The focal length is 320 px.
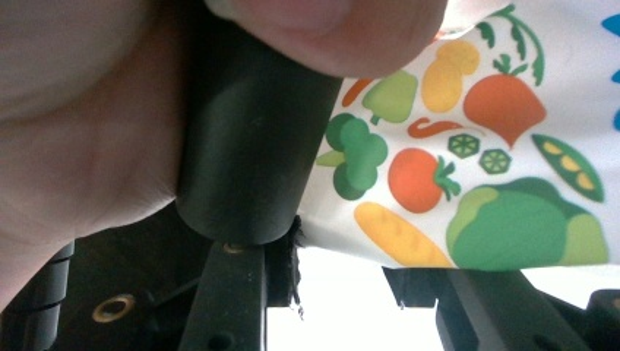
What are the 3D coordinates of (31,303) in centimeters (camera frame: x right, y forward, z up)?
(-13.0, 14.8, -6.0)

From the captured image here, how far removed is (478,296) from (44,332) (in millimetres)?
190

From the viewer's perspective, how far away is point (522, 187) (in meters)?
0.062

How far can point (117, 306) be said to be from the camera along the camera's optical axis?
61 millimetres

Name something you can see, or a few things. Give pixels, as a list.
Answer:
- packet (474, 163)

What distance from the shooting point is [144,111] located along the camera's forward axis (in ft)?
0.212

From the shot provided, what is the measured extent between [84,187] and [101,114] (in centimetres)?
1.7

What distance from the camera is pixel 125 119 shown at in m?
0.063

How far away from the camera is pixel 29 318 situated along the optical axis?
14.7 centimetres

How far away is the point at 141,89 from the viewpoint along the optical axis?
62 mm

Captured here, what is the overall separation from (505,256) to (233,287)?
0.180 feet

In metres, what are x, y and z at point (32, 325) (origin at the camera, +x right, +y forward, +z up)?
(-0.129, 0.148, -0.070)

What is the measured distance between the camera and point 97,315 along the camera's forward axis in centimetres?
5.9

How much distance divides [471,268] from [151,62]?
77 millimetres

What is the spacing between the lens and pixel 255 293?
0.061 meters
